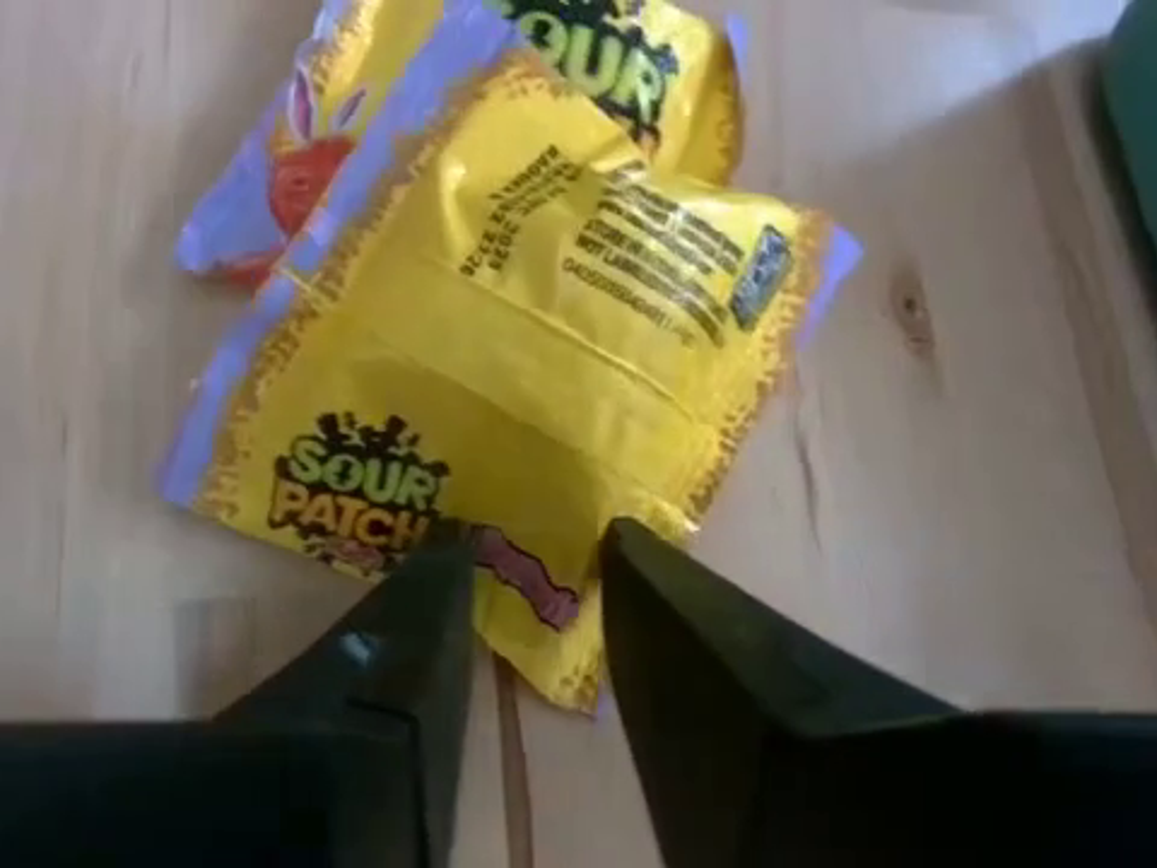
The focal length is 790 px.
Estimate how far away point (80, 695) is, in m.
0.098
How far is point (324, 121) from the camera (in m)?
0.113
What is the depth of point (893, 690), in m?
0.063
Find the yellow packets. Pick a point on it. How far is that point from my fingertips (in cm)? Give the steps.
Where the fingertips would meet: pixel (553, 564), depth: about 10.9 cm
Yellow packets: pixel (507, 362), depth: about 9.5 cm
Forward = object depth - fingertip depth = 9.5 - 10.9 = -1.4 cm
Right of the fingertips: about -0.7 cm
Down from the fingertips: about -2.7 cm
Straight-line distance = sqrt(forward^2 + right^2 + down^2) = sqrt((-1.4)^2 + (-0.7)^2 + (-2.7)^2) = 3.1 cm
